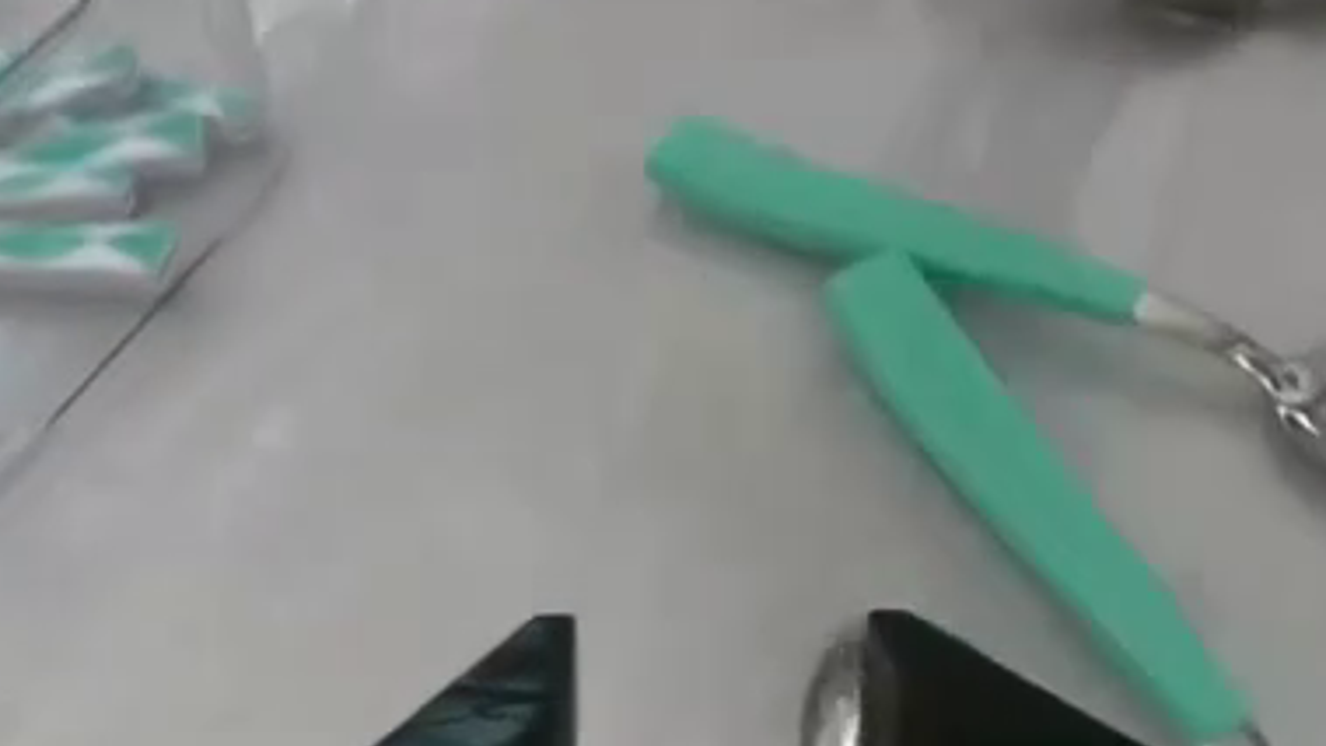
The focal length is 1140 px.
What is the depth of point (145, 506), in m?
0.24
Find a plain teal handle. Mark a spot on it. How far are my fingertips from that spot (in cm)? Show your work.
Where the fingertips would meet: at (702, 673), depth: about 11.0 cm
Plain teal handle: at (995, 460), depth: about 20.2 cm
Ahead = object depth - fingertip depth = 20.2 - 11.0 = 9.2 cm
Right of the fingertips: about 6.1 cm
Down from the fingertips: about -2.2 cm
Distance = sqrt(ahead^2 + right^2 + down^2) = sqrt(9.2^2 + 6.1^2 + (-2.2)^2) = 11.3 cm
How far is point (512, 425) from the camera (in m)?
0.24
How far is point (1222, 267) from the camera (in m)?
0.23
